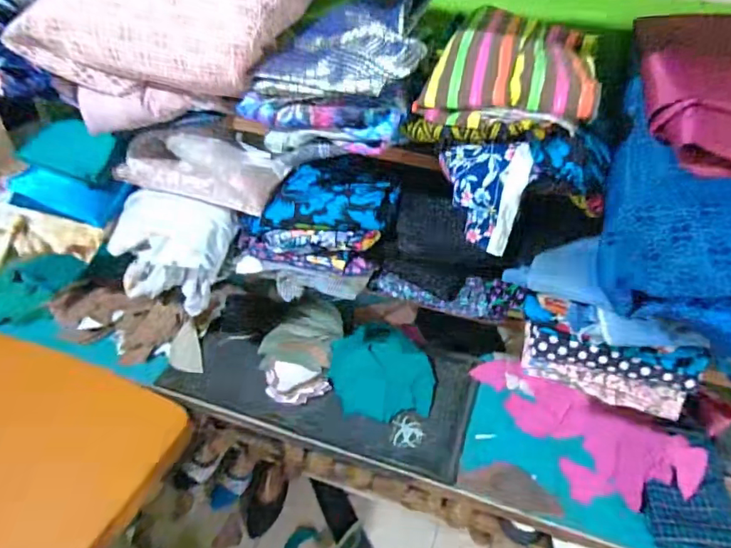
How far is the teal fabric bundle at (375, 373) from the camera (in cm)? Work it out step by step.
Endpoints: (327, 374), (434, 375)
Actual size ≈ 18.9 cm
Apparent size = √((434 - 327)² + (375 - 374)²) = 107 px
Focal length ≈ 500 px
Depth = focal length × actual size / apparent size = 500 × 18.9 / 107 = 88.3 cm
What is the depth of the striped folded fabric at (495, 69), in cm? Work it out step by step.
Endpoints: (414, 102), (600, 101)
Actual size ≈ 22.3 cm
Apparent size = √((600 - 414)² + (102 - 101)²) = 186 px
Depth = focal length × actual size / apparent size = 500 × 22.3 / 186 = 59.9 cm
